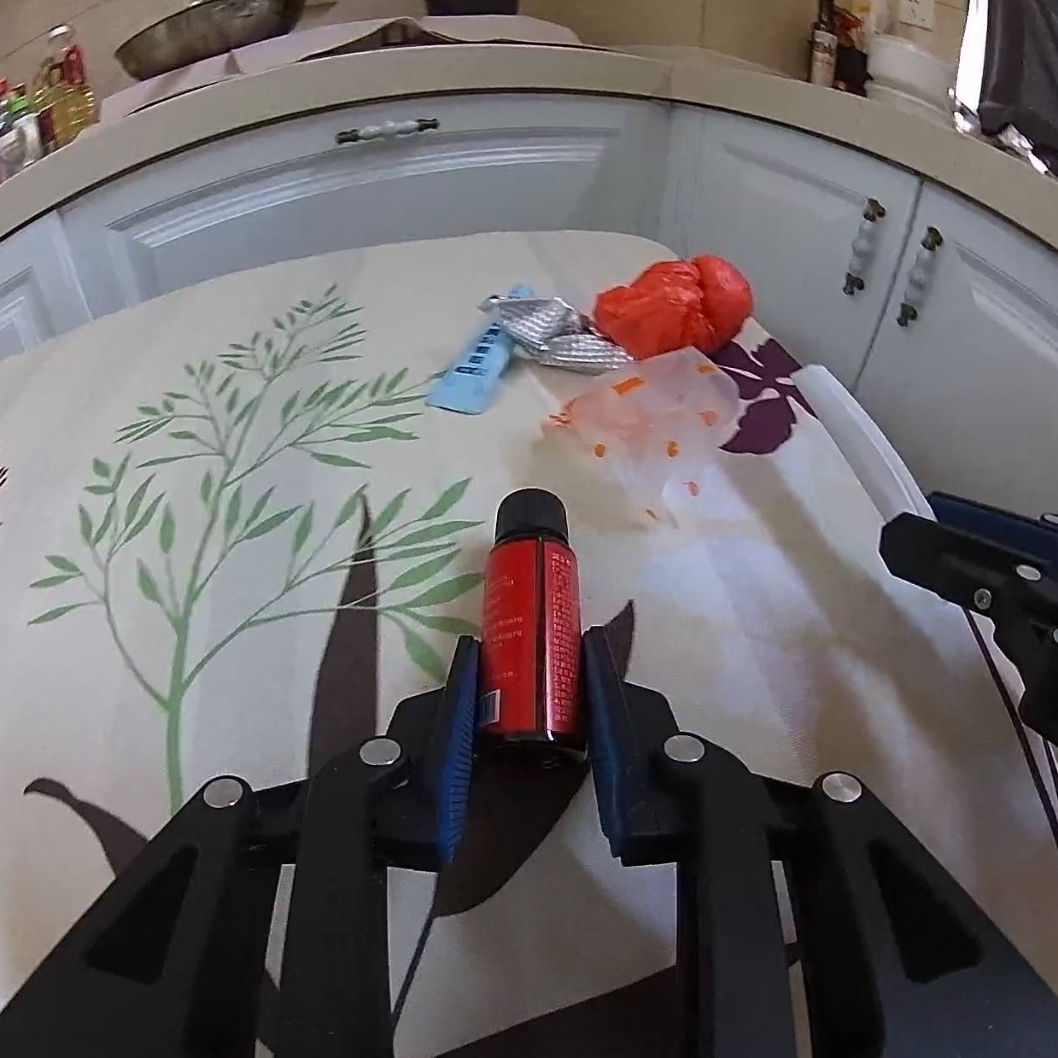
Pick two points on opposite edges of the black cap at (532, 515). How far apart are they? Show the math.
True size ≈ 1.8 cm
Opposite edges: (497, 514), (566, 516)
Size in the image = √((566 − 497)² + (516 − 514)²) = 69 px
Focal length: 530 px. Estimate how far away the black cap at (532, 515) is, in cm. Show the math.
Depth = focal length × true size ÷ size in the image = 530 × 1.8 ÷ 69 = 13.8 cm
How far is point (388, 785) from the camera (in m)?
0.071
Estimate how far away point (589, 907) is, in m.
0.088
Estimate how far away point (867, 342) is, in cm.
48.4
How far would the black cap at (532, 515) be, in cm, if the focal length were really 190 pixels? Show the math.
Depth = focal length × true size ÷ size in the image = 190 × 1.8 ÷ 69 = 5.0 cm
